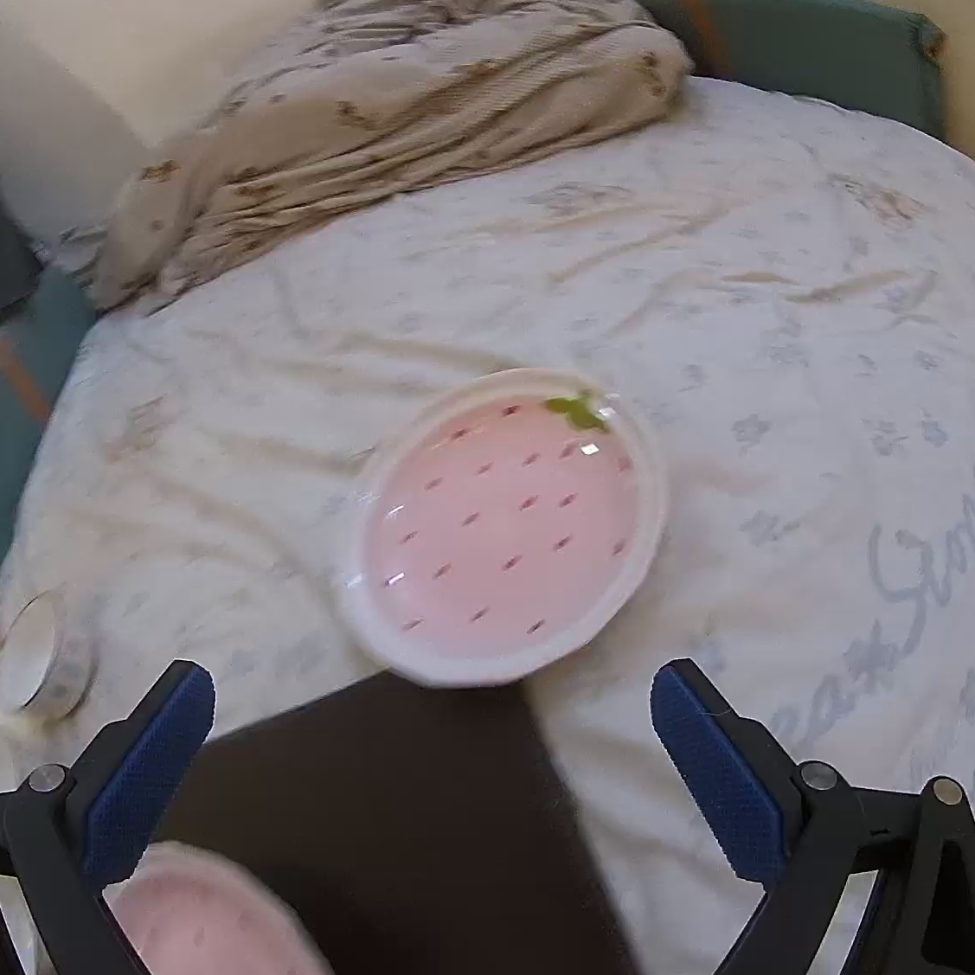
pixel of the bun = no bun in this image
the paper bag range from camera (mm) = not in frame
